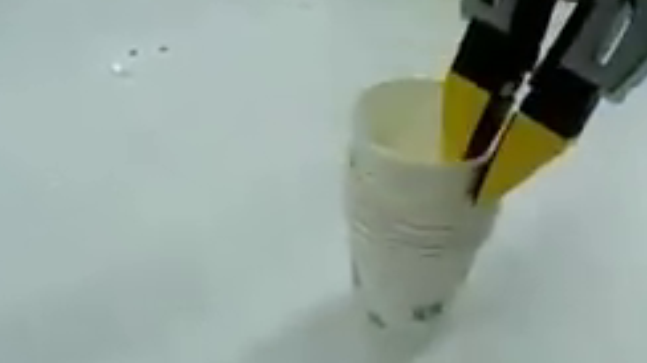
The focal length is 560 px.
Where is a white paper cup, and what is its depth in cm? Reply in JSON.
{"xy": [414, 223], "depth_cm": 23.4}
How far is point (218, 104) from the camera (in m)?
0.49
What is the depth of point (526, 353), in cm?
30.5
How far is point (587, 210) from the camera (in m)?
0.41
